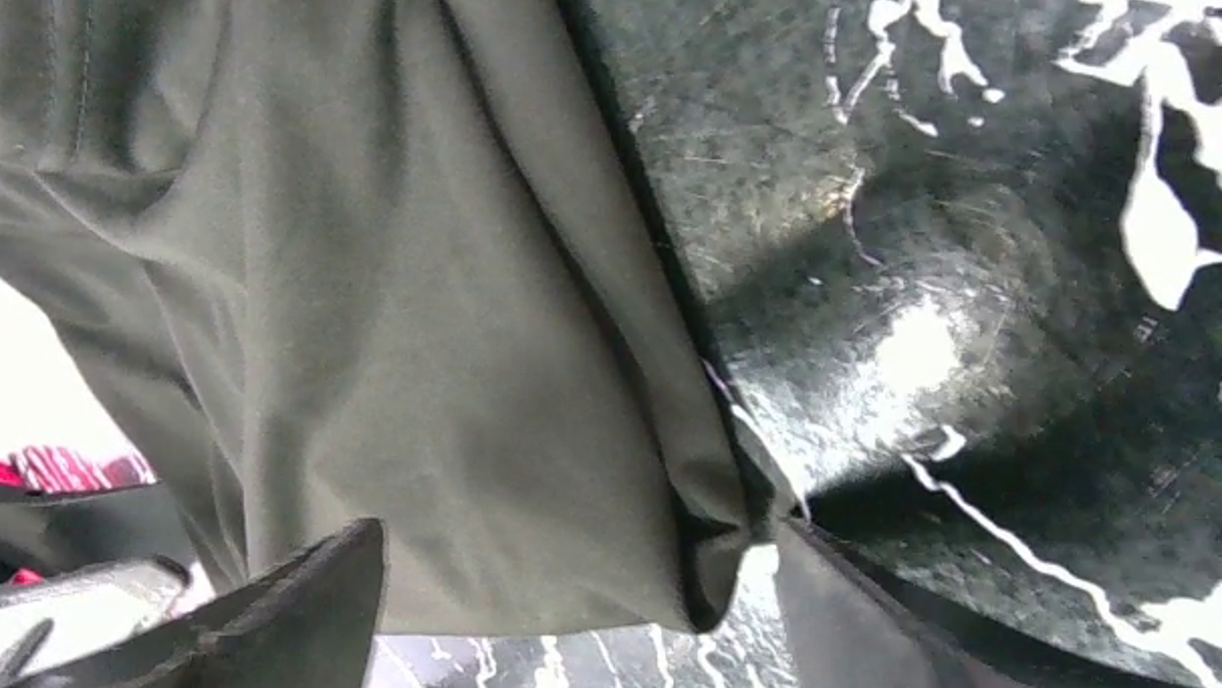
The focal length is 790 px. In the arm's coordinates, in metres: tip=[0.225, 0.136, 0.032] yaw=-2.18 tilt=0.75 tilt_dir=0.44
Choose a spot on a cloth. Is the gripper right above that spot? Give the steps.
Cloth: at (305, 192)
Where the gripper would land: (598, 519)
Error right in the picture ~ -0.068 m
Error up in the picture ~ 0.055 m
Picture right, in the arm's axes = (cos(yaw), sin(yaw)) = (cos(-2.18), sin(-2.18)) = (-0.572, -0.820)
Picture up, in the arm's axes = (-sin(yaw), cos(yaw)) = (0.820, -0.572)
Move = error right * picture right + error up * picture up = -0.068 * (-0.572, -0.820) + 0.055 * (0.820, -0.572) = (0.084, 0.024) m
Target = tip + move = (0.225, 0.136) + (0.084, 0.024) = (0.309, 0.160) m
Distance to move = sqrt(0.084**2 + 0.024**2) = 0.087 m
Lined up (within 0.02 m)? 0.087 >= 0.02, so no
